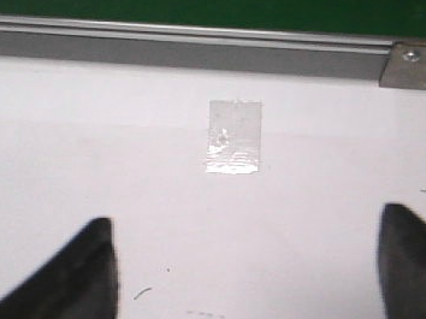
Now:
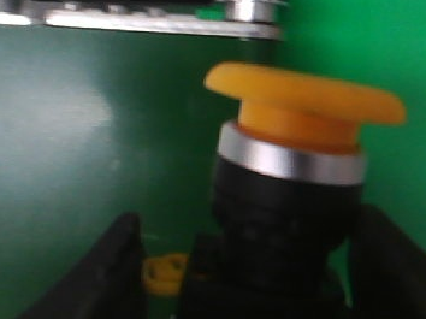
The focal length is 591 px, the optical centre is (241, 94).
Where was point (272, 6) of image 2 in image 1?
out of view
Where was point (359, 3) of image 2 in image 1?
out of view
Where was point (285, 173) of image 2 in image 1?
out of view
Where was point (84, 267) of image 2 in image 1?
on the gripper
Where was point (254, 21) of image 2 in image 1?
out of view
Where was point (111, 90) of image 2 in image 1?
out of view
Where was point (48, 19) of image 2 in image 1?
out of view
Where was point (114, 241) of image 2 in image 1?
on the gripper
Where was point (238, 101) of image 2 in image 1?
out of view
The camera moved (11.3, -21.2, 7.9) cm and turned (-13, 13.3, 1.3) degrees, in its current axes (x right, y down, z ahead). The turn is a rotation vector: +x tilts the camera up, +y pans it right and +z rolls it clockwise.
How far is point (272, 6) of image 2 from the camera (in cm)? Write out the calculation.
Same point in image 1: out of view, so can't triangulate
Estimated depth: about 20.8 cm
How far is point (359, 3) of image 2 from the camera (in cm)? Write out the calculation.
Same point in image 1: out of view, so can't triangulate
Estimated depth: about 27.9 cm
